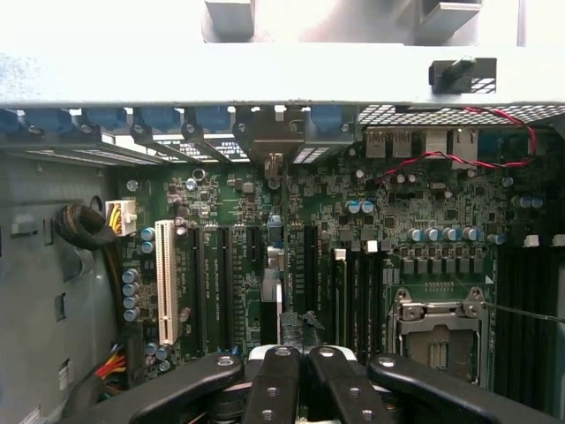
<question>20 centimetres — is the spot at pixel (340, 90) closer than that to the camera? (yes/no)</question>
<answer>yes</answer>
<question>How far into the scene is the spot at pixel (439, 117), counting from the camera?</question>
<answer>It's 19.4 centimetres away.</answer>
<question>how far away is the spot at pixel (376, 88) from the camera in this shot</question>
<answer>Somewhere near 9.8 centimetres.</answer>
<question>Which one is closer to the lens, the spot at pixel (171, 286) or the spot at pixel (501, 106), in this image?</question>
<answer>The spot at pixel (501, 106) is nearer.</answer>
